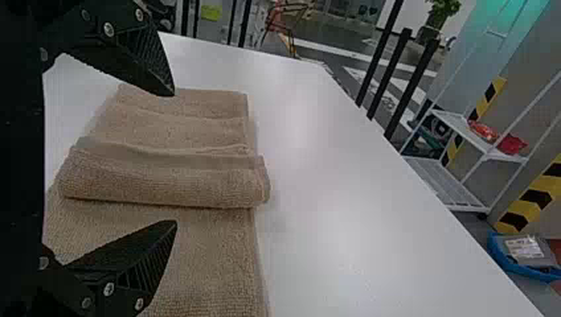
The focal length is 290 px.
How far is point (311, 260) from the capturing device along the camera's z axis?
0.244m

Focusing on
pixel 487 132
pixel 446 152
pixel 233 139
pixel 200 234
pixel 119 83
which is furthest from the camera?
pixel 446 152

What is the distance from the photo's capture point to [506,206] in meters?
1.767

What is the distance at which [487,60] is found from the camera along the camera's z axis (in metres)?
1.977

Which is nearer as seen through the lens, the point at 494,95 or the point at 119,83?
the point at 119,83

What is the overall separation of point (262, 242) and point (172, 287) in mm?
83

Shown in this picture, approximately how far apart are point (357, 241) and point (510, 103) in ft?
6.944

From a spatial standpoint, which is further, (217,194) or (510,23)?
(510,23)

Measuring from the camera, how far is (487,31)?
5.614 feet

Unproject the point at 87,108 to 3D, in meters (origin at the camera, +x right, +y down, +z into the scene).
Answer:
(-0.239, -0.059, 0.346)

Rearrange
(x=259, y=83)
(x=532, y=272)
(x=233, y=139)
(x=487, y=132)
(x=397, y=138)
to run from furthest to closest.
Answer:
(x=397, y=138)
(x=487, y=132)
(x=532, y=272)
(x=259, y=83)
(x=233, y=139)

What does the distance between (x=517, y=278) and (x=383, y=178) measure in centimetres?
167.1

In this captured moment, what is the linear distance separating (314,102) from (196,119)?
0.268m

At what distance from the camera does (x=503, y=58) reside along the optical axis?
1.883 metres

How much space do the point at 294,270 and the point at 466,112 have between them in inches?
92.44

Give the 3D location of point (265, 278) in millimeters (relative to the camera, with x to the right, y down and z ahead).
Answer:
(-15, 92, 219)

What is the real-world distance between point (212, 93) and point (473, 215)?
6.686 ft

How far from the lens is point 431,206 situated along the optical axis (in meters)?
0.359

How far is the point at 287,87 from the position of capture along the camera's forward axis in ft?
1.948

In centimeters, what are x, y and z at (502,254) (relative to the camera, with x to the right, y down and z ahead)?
(116.4, 52.0, 152.3)

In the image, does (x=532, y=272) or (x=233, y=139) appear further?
(x=532, y=272)

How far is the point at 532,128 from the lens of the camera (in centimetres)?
167.0

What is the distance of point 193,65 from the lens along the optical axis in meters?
0.563
